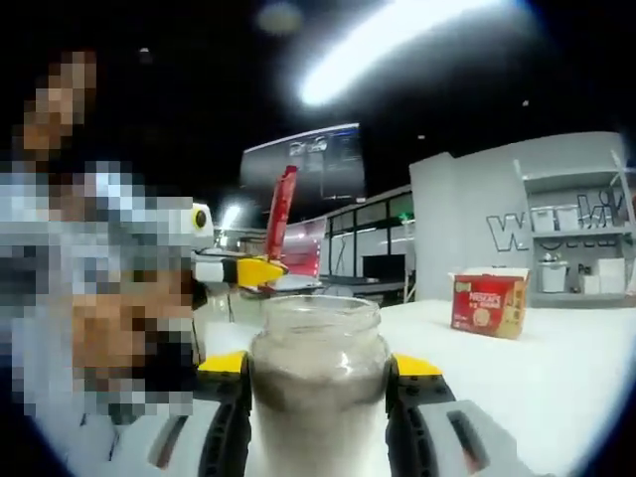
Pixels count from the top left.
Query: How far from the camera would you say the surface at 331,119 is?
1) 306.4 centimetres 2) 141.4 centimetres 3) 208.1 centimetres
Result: 3
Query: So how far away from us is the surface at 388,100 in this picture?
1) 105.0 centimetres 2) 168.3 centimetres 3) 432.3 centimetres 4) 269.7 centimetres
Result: 2
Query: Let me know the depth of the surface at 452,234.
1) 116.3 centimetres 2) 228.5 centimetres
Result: 2
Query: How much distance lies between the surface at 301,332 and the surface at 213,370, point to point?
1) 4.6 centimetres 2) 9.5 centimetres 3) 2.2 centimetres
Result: 1
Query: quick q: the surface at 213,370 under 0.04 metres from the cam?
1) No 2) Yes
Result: 1
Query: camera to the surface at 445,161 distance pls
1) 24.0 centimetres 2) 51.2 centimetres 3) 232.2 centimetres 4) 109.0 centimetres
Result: 3
